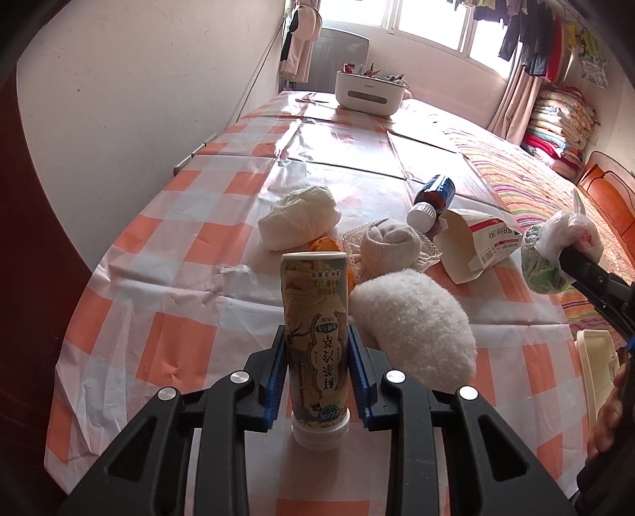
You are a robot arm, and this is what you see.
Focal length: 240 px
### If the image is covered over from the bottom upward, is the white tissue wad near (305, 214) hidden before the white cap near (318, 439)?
no

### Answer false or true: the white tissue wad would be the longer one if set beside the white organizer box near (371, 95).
false

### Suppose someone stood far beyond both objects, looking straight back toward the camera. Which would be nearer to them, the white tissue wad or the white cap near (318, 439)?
the white tissue wad

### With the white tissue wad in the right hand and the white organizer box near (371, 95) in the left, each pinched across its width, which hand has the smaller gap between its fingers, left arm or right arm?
right arm

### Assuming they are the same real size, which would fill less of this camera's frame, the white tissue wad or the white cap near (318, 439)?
the white tissue wad

